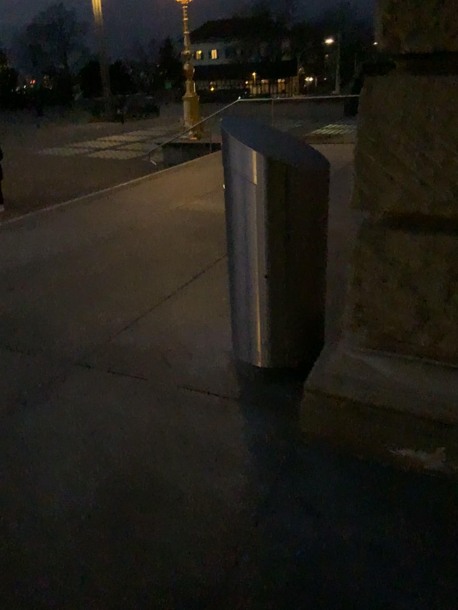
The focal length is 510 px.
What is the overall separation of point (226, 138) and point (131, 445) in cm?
143

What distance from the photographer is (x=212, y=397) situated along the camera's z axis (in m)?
2.49

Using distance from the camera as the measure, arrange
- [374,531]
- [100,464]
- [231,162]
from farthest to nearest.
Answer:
[231,162] → [100,464] → [374,531]

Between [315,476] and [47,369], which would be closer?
[315,476]

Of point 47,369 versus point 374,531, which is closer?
point 374,531

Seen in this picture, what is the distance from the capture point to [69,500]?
1.92 meters

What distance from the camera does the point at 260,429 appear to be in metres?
2.26

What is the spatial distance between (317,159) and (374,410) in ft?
3.70

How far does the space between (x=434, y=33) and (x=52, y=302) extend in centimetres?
293

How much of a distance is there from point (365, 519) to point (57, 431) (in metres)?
1.37

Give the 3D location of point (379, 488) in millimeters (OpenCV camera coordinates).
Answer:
(571, 718, 1916)

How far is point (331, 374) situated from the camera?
2102mm

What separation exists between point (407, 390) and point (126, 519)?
1.16m

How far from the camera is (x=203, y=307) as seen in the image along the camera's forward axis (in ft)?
11.3

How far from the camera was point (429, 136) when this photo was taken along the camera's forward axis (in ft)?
5.45

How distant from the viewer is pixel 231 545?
1.71 meters

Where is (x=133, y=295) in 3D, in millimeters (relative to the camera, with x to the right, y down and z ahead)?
(-686, -21, 3691)

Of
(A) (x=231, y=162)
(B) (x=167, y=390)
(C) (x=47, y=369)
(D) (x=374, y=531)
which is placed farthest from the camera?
(C) (x=47, y=369)

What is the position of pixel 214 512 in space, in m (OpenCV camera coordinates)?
(-0.05, 0.78, 1.84)

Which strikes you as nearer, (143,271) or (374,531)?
(374,531)

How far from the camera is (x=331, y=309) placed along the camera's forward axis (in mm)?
2400

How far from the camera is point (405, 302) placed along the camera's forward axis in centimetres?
191

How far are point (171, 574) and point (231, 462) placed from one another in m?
0.54
